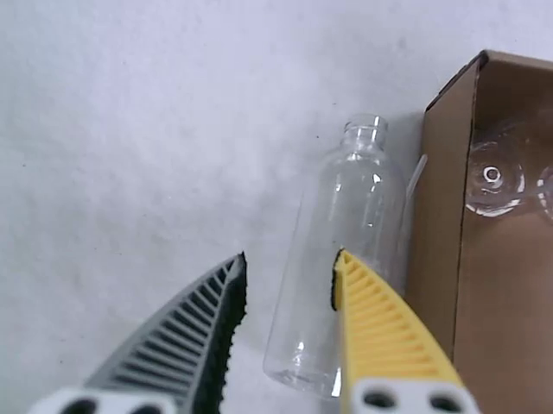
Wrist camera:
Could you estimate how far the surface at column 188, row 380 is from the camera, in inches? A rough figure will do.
Approximately 3 inches
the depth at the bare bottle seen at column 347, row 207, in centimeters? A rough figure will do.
Approximately 19 centimeters
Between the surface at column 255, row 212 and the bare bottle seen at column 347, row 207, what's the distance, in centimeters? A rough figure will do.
Approximately 4 centimeters
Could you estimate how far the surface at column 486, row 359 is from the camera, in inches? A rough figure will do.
Approximately 7 inches
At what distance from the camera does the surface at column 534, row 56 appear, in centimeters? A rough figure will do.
Approximately 22 centimeters
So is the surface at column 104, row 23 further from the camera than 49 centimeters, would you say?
No
